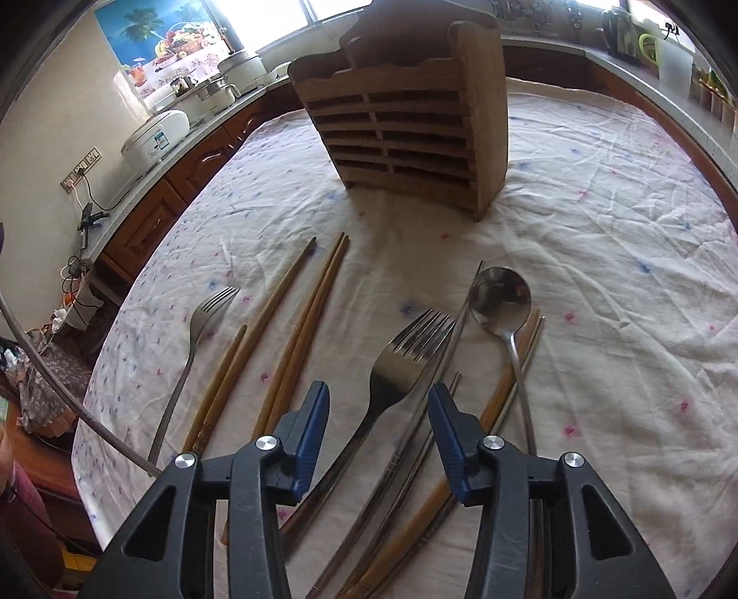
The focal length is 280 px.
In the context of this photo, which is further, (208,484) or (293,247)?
(293,247)

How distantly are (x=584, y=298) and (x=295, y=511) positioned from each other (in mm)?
202

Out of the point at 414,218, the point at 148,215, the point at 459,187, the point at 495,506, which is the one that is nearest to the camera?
the point at 495,506

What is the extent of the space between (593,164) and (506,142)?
11.7cm

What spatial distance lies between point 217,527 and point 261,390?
0.10 metres

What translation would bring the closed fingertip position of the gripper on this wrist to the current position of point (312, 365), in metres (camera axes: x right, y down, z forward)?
(-0.039, -0.007, 0.036)

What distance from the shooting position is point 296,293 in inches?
7.89

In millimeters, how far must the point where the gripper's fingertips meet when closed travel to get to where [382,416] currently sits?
17

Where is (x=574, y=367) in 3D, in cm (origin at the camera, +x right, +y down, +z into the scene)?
(10.3, 2.7, 11.8)

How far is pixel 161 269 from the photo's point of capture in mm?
313

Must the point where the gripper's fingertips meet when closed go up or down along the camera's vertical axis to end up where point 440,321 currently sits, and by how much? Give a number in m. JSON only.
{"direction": "up", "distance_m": 0.033}

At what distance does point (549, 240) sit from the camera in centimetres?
16.0

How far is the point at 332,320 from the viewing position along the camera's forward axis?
17.8cm

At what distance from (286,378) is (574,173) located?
0.942ft

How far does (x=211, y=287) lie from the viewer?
24.0cm

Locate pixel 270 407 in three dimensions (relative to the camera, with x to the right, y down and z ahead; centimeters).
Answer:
(-6.3, 5.4, 15.6)

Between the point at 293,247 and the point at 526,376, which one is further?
the point at 293,247

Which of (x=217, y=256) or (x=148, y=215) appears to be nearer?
(x=217, y=256)

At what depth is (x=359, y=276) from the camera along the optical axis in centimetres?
19.0

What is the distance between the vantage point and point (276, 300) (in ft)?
0.66

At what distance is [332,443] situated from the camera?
13.8cm

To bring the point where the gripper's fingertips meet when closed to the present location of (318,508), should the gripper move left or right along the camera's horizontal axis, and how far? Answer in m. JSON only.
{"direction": "left", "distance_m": 0.030}

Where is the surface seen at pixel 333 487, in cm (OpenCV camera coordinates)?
(-2.1, 8.7, 12.5)

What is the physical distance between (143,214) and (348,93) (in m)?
1.01

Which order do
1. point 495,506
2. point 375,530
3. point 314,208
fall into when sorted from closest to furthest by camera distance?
point 495,506
point 375,530
point 314,208

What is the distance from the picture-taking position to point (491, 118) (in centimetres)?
13.6

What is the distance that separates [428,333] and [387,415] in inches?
1.95
